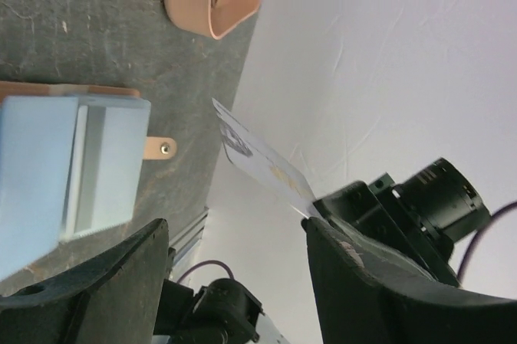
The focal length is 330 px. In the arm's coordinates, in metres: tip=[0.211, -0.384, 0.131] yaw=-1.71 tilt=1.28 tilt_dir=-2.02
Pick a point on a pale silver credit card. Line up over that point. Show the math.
Pale silver credit card: pixel (254, 157)
Where the gripper would land: (34, 165)
Offset right in the picture ≈ 0.035 m
Offset up in the picture ≈ 0.002 m
Picture right, in the arm's axes = (cos(yaw), sin(yaw)) = (cos(-1.71), sin(-1.71)) = (-0.139, -0.990)
Picture up, in the arm's axes = (-sin(yaw), cos(yaw)) = (0.990, -0.139)
Move = offset right * picture right + offset up * picture up = 0.035 * (-0.139, -0.990) + 0.002 * (0.990, -0.139) = (-0.003, -0.035) m
New position = tip + move = (0.211, -0.384) + (-0.003, -0.035) = (0.208, -0.419) m
Length of the move = sqrt((-0.003)^2 + (-0.035)^2) = 0.035 m
Already lined up (within 0.02 m)? 0.035 >= 0.02, so no
